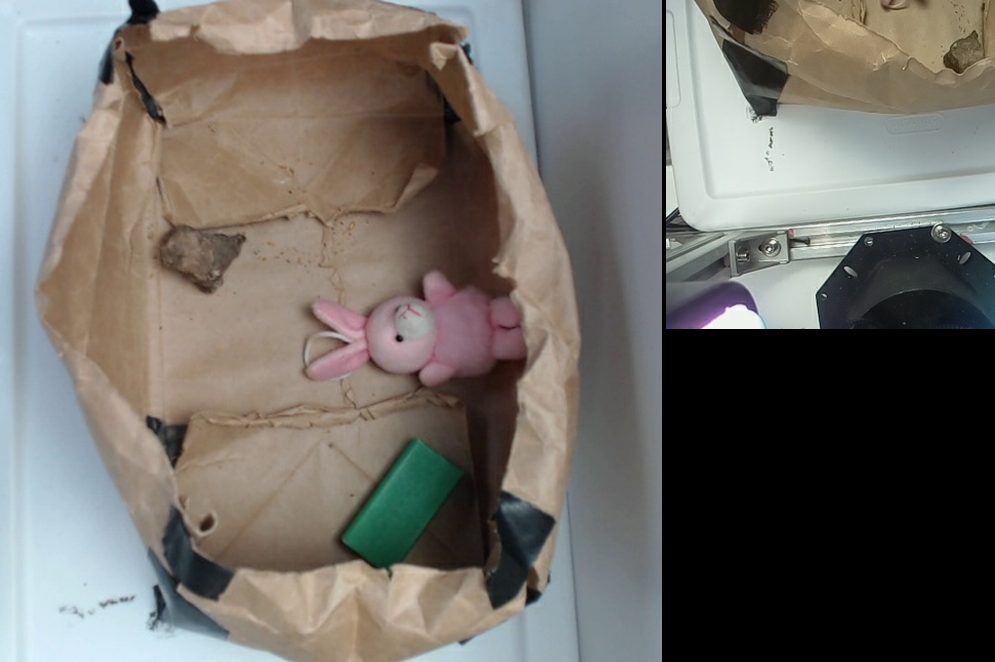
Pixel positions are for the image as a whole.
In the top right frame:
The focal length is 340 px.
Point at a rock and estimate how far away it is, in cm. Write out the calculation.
Location: (966, 50)
Edge pixels: (944, 65), (979, 42)
Span in pixels = √((979 − 944)² + (65 − 42)²) = 42 px
Physical span ≈ 3.2 cm
Depth = focal length × physical span ÷ span in pixels = 340 × 3.2 ÷ 42 = 25.9 cm
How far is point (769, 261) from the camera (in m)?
0.259
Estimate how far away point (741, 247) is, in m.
0.257
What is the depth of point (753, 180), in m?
0.267
